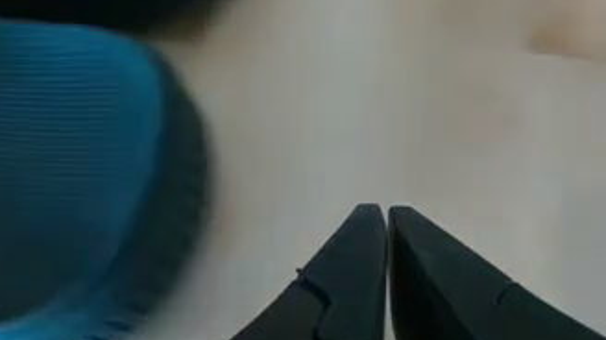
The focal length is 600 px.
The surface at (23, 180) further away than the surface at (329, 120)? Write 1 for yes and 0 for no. 0
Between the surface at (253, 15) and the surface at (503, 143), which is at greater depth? I think the surface at (253, 15).
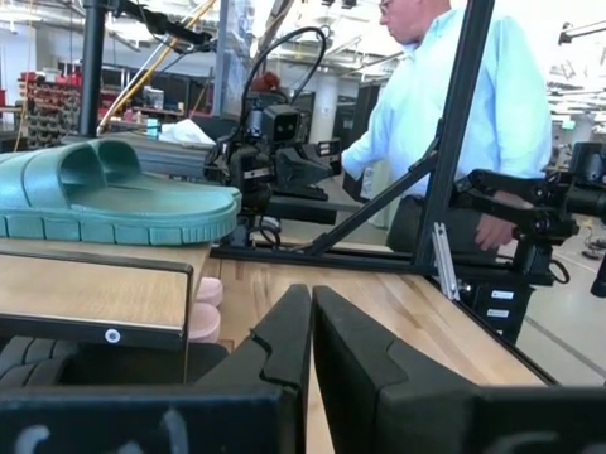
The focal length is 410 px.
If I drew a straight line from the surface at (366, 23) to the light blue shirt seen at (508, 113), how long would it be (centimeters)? Close to 349.5 cm.
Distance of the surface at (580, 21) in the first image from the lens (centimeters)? The surface at (580, 21) in the first image sits about 16.5 cm away.
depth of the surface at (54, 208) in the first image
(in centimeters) Depth: 12.2 cm.
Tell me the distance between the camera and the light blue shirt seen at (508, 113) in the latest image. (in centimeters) Its depth is about 83.1 cm.
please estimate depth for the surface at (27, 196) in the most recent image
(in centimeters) Looks like 27.2 cm.
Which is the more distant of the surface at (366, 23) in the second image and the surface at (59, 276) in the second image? The surface at (366, 23) in the second image is further away.
